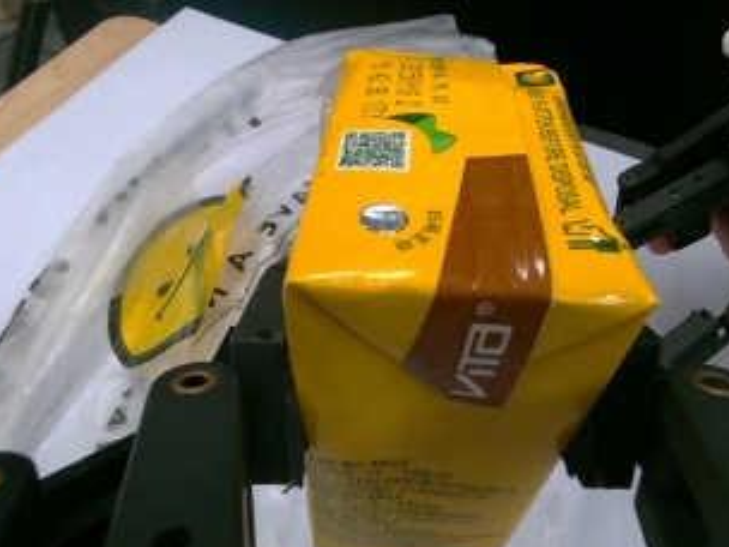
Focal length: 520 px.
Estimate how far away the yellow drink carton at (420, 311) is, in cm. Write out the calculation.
Real span: about 4.3 cm
Endpoints: (286, 313), (653, 308)
Span in the image = sqrt((653 - 286)^2 + (313 - 308)^2) = 367 px
Distance = focal length * real span / span in the image = 520 * 4.3 / 367 = 6.1 cm
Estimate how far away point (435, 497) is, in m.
0.09
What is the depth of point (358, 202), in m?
0.07
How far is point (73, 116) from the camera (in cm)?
34.3
